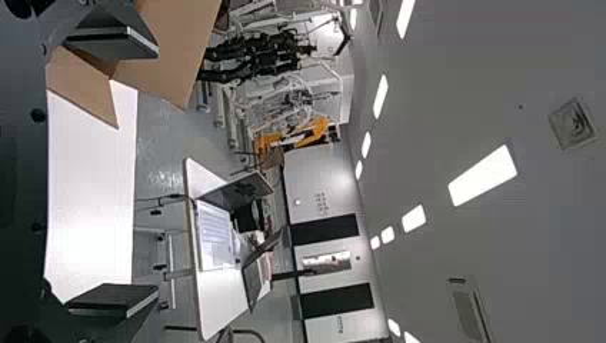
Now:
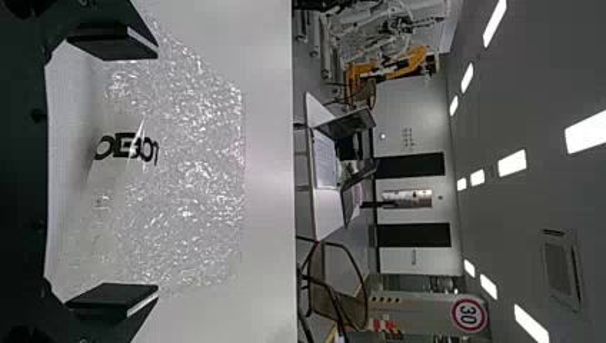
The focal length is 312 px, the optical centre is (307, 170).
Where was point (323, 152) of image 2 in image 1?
[212, 225]
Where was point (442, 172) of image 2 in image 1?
[356, 232]
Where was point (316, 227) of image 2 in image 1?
[202, 322]
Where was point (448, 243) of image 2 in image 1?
[371, 304]
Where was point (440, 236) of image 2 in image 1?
[363, 298]
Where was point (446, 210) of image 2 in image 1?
[365, 270]
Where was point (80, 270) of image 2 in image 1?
out of view
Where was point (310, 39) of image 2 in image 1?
[213, 109]
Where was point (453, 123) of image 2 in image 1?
[360, 186]
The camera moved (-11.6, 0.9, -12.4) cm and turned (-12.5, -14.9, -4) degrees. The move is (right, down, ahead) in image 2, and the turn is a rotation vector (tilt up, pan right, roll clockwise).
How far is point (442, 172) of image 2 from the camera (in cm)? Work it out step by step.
In image 1: (356, 232)
Lens distortion: small
With the camera's turn undone = (356, 232) rotated by (12.5, 14.9, 4) degrees = (441, 171)
Disparity in x = 441 - 442 = -1 px, too small to triangulate
Depth by eye ≈ 743.7 cm
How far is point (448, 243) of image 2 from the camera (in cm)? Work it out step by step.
In image 1: (371, 304)
Lens distortion: small
With the camera's turn undone = (371, 304) rotated by (12.5, 14.9, 4) degrees = (447, 244)
Disparity in x = 447 - 448 = -1 px, too small to triangulate
Depth by eye ≈ 744.2 cm
